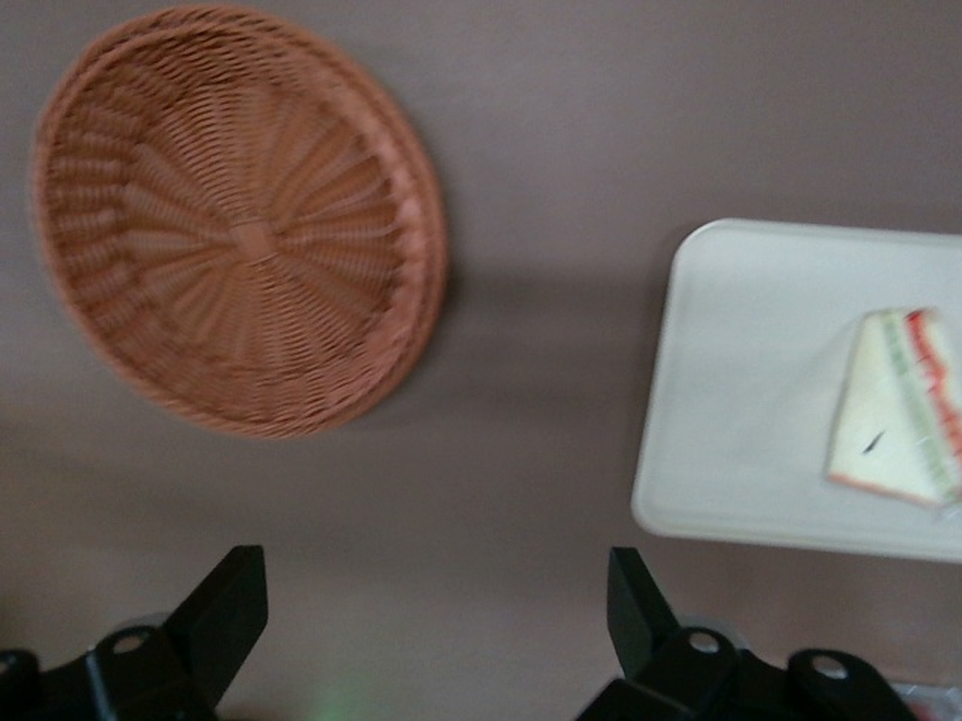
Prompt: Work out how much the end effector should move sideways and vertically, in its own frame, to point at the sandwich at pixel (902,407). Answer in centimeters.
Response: The gripper should go 33.7 centimetres right and 2.6 centimetres down.

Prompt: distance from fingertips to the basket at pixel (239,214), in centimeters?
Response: It's 36.4 centimetres.

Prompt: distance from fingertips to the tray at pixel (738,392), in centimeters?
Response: It's 37.6 centimetres.

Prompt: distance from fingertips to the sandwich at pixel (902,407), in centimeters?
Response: It's 44.0 centimetres.

